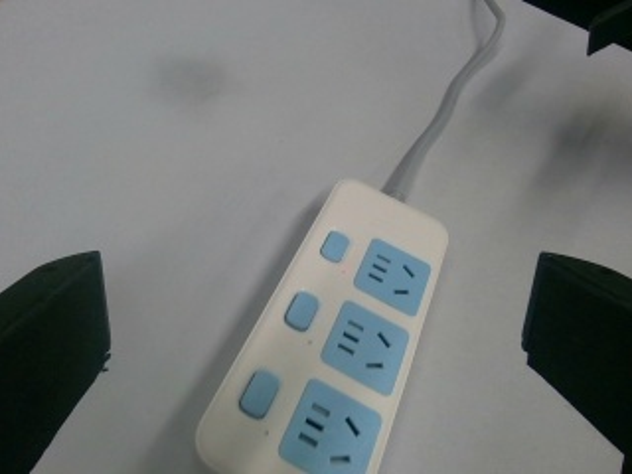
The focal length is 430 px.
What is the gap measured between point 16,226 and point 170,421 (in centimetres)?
13.4

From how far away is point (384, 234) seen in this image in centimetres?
23.6

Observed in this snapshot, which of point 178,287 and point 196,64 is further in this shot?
point 196,64

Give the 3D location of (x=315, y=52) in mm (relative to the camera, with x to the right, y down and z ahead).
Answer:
(-1, -155, 361)

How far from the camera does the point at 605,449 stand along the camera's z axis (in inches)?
9.19

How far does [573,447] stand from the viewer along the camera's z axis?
230 mm

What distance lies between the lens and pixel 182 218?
0.803 feet

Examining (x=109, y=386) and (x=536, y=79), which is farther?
(x=536, y=79)

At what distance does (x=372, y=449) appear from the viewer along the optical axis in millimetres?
175

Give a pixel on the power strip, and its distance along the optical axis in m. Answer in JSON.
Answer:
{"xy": [332, 346], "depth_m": 0.194}

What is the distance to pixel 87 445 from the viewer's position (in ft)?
0.572

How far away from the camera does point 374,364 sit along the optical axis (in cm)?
19.5

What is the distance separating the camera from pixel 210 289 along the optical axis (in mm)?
226

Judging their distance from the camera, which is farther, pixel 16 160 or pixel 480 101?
pixel 480 101

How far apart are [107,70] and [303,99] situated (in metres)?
0.143

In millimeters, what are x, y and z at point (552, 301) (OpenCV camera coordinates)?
(45, 12, 86)

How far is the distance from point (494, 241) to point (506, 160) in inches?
3.31

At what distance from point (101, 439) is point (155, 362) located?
3.9 cm
